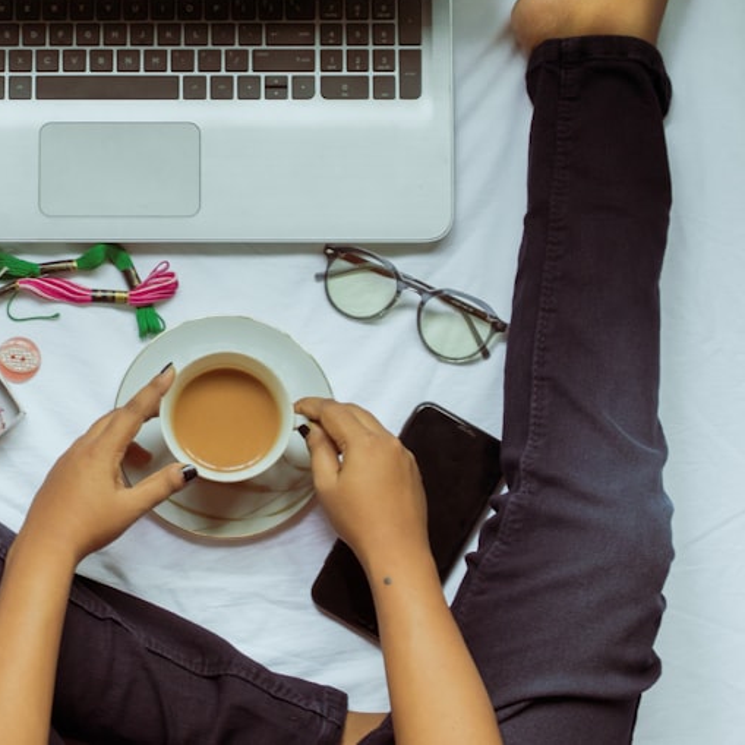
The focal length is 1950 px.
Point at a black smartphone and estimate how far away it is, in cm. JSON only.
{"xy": [447, 508], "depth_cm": 132.1}
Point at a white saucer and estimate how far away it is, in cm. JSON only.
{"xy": [239, 496], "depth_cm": 131.8}
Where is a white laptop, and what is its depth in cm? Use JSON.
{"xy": [174, 19], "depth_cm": 132.6}
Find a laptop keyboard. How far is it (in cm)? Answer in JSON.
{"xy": [171, 25], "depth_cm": 132.7}
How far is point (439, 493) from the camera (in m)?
1.320
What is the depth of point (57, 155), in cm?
133.0
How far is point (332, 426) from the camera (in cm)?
126.6
